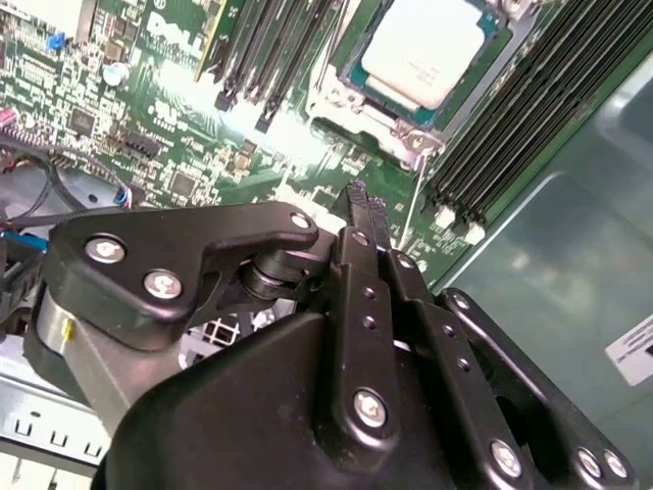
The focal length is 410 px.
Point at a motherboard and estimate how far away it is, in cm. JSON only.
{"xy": [214, 102], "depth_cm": 18.4}
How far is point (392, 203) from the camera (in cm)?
22.8
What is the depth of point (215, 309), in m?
0.099
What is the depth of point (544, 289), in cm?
17.9
